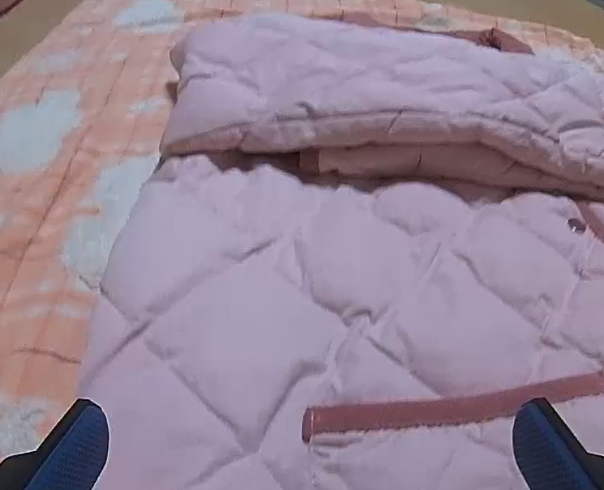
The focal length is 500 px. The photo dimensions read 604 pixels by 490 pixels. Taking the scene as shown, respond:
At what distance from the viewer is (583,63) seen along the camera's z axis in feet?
2.041

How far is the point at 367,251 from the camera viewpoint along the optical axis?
0.813ft

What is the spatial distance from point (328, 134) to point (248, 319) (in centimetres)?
13.5

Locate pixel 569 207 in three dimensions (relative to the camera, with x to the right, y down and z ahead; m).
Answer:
(0.185, -0.028, 0.310)

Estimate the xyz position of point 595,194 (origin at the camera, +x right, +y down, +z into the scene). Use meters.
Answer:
(0.217, -0.040, 0.324)

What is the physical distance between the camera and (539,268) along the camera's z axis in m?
0.253

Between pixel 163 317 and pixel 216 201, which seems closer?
pixel 163 317

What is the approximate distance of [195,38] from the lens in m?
0.373

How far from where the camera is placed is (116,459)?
0.496 feet

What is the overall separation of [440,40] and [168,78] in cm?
25.9

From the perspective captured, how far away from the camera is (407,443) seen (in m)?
0.165

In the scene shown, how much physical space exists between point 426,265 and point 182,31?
45.8 cm

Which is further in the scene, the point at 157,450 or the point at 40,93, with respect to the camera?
the point at 40,93

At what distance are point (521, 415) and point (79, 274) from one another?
0.229m

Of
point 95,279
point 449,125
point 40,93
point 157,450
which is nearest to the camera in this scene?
point 157,450

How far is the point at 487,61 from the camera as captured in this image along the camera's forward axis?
1.184 ft

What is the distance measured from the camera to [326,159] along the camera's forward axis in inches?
11.78

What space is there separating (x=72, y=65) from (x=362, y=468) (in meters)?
0.508

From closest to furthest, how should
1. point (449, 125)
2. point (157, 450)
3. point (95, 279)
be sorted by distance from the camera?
point (157, 450) < point (95, 279) < point (449, 125)

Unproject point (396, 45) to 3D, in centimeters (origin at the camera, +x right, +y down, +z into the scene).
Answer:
(7.2, -15.4, 36.0)

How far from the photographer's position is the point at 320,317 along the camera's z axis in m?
0.211

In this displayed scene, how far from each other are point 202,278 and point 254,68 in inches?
7.18

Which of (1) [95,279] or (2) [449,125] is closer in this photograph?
(1) [95,279]
